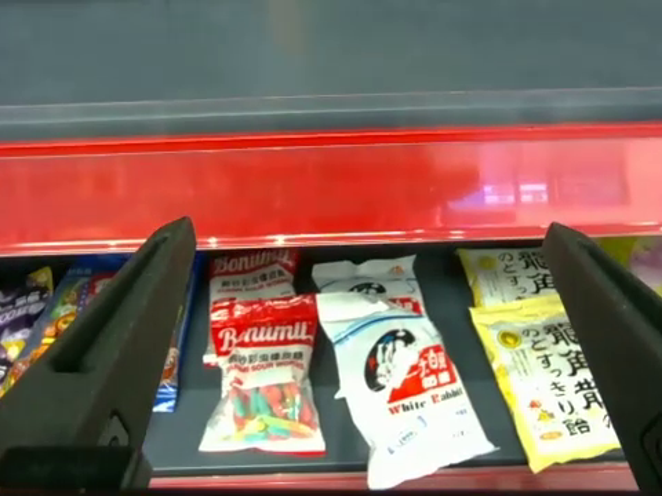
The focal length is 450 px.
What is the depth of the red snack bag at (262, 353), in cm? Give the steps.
Actual size ≈ 16.2 cm
Opposite edges: (262, 301), (262, 449)
Size in pixels = 449 − 301 = 148 px
Distance = focal length × actual size / size in pixels = 450 × 16.2 / 148 = 49.3 cm
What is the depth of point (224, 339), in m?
0.514
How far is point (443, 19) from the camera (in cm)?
19.4
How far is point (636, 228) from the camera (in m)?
0.159
